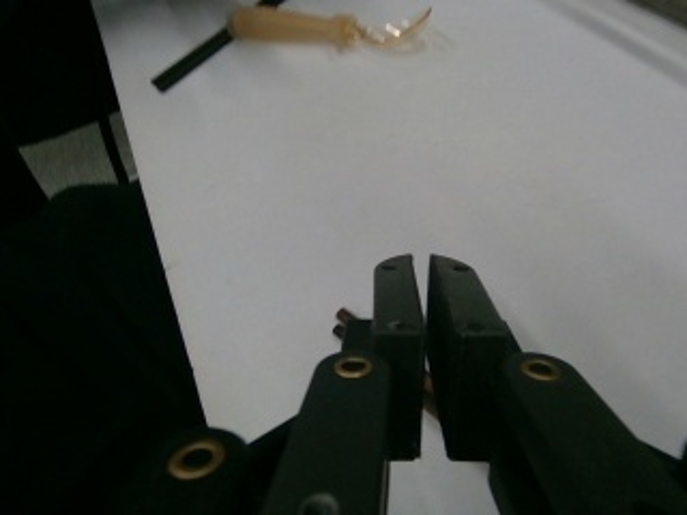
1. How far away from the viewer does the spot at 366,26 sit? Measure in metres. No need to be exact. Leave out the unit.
0.28
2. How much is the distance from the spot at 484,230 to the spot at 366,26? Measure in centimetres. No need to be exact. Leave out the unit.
17
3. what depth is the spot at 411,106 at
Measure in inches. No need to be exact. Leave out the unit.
9
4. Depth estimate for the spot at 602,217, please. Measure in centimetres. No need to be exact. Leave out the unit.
17
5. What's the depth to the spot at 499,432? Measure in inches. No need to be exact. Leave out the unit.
3
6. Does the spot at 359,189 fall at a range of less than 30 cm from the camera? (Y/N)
Y
